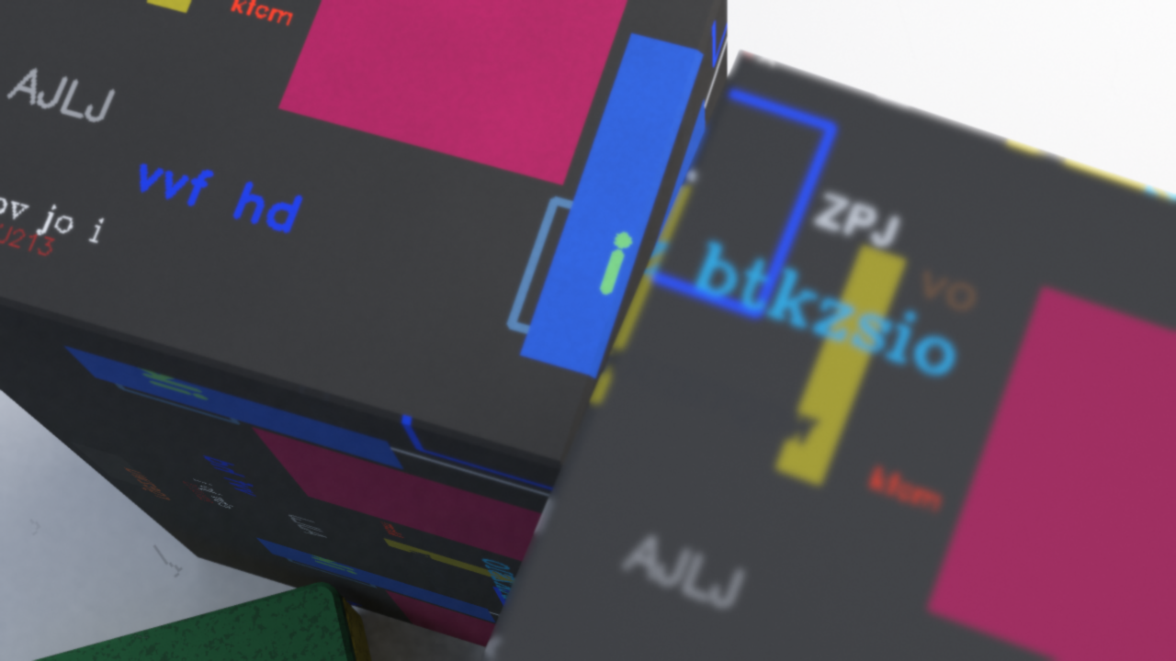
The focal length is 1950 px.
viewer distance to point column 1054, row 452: 5.4 inches
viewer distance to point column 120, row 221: 9.4 inches
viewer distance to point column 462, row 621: 14.4 inches
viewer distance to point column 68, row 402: 11.2 inches
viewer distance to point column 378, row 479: 10.4 inches
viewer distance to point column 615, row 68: 9.5 inches
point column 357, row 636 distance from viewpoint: 14.9 inches
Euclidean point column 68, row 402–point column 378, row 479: 2.0 inches
